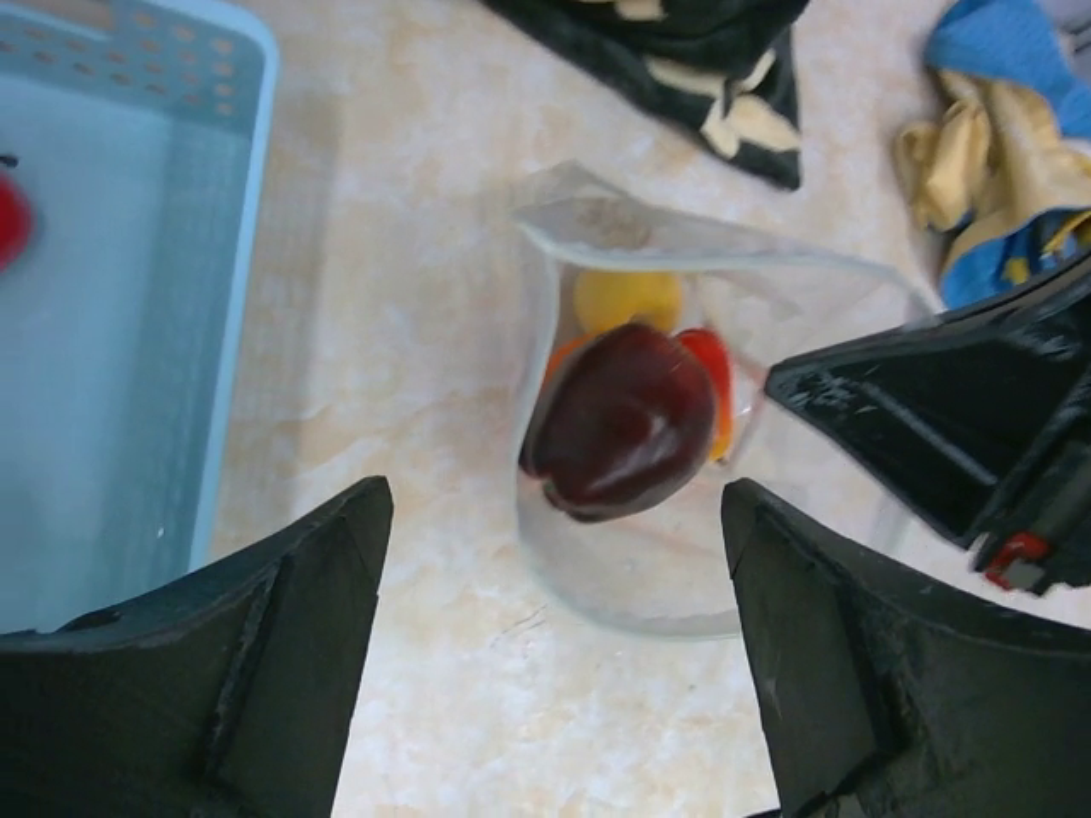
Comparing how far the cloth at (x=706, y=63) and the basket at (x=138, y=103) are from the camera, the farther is the cloth.
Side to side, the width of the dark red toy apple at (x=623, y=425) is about 3.4 inches.
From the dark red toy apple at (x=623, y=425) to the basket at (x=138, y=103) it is 11.2 inches.
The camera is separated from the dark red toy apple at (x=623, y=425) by 10.4 inches.
